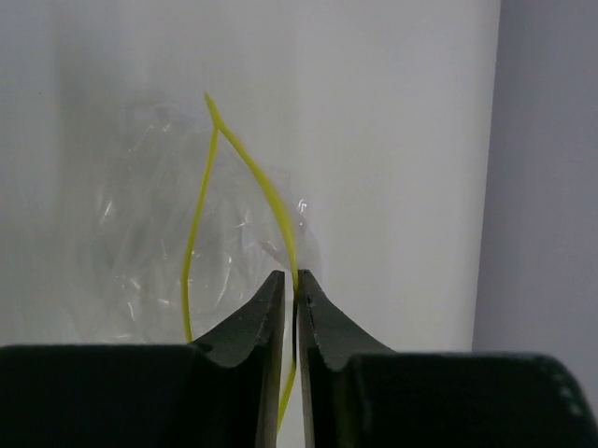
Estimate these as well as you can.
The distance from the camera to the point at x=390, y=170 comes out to 30.3 cm.
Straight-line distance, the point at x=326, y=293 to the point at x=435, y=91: 21.5 cm.
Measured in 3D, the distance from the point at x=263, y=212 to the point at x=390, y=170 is 13.2 cm.
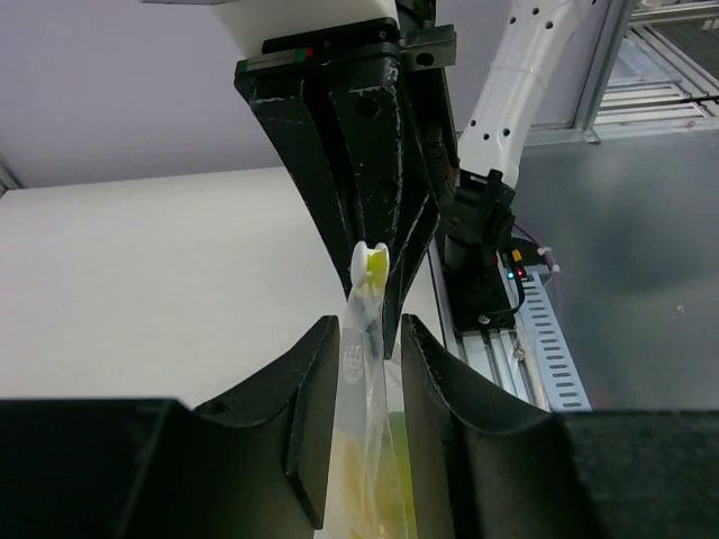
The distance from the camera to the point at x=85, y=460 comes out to 3.2 cm.
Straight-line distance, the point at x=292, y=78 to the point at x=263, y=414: 12.1 cm.
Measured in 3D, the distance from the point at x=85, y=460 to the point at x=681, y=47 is 124.8 cm.
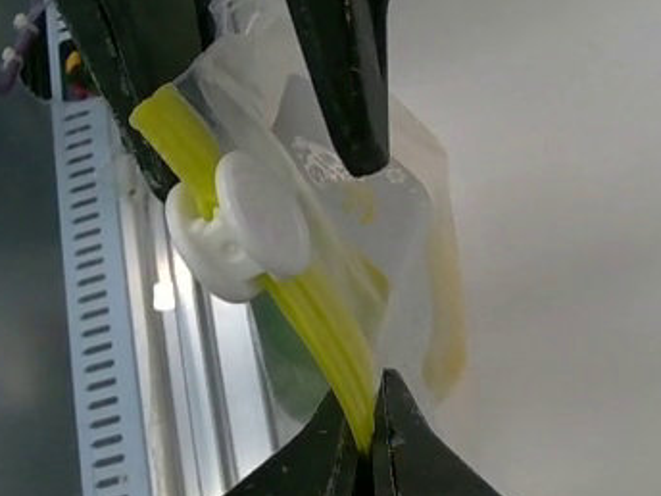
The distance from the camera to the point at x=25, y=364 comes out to 45.5 cm.
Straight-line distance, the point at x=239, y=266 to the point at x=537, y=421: 30.5 cm.
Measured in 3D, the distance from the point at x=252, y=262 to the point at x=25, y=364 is 39.3 cm.
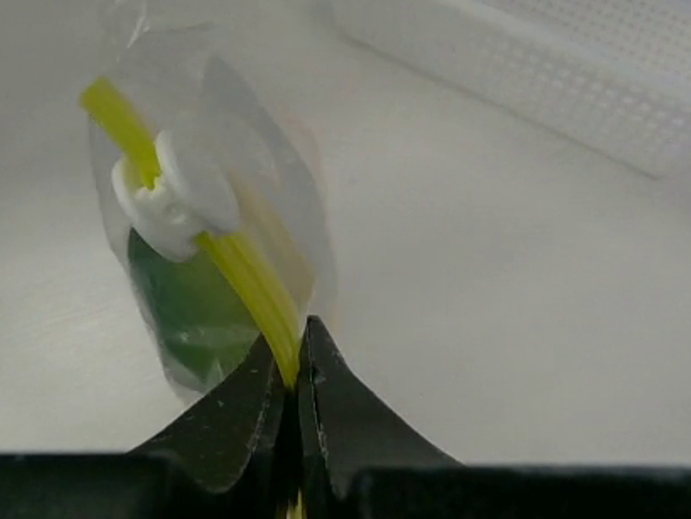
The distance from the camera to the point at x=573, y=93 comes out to 42.3 cm.
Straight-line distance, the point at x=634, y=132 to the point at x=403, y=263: 17.4 cm.
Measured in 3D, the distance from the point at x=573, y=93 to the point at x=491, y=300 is 14.2 cm.
